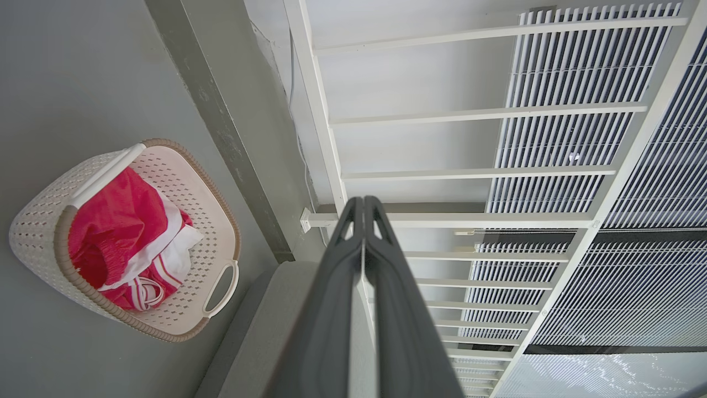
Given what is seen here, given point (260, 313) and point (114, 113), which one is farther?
point (260, 313)

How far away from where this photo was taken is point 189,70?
57.3cm

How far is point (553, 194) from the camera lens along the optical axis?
0.842 meters

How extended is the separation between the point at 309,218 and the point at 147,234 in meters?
0.654

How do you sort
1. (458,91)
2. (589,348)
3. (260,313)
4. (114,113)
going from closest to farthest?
(114,113), (260,313), (458,91), (589,348)

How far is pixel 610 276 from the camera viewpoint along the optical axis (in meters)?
1.068

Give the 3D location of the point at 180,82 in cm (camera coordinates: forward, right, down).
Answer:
(58.3, -38.2, -23.7)

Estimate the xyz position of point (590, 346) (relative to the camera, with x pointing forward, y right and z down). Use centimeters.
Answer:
(138.1, 127.9, 84.8)

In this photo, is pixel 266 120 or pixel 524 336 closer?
pixel 266 120

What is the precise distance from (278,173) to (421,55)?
0.589m

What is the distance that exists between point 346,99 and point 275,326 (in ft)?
2.477

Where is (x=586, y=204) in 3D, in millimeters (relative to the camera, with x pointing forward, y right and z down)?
(836, 744, 47)

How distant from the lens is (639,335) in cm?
126.8

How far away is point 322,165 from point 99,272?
32.86 inches

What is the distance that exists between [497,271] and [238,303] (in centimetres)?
100.6

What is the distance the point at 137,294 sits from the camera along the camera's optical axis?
1.417 feet

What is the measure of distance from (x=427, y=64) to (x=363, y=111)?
0.869ft

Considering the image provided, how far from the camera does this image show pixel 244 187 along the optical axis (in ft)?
2.531

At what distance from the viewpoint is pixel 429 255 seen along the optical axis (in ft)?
3.583

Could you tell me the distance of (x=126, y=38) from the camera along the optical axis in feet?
1.517

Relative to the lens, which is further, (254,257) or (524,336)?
(524,336)

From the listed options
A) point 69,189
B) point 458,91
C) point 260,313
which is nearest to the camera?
point 69,189

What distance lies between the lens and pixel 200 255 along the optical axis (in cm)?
53.8
